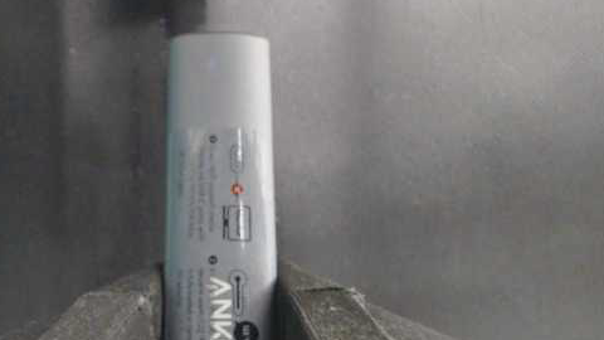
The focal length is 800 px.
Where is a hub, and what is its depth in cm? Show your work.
Position in the image: (220, 178)
Edge pixels: (164, 278), (276, 278)
Span in pixels = 276 - 164 = 112 px
Physical span ≈ 2.2 cm
Depth = focal length × physical span / span in pixels = 800 × 2.2 / 112 = 15.7 cm
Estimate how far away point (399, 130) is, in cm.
25.2
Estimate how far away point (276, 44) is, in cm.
25.9
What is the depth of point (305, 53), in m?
0.258
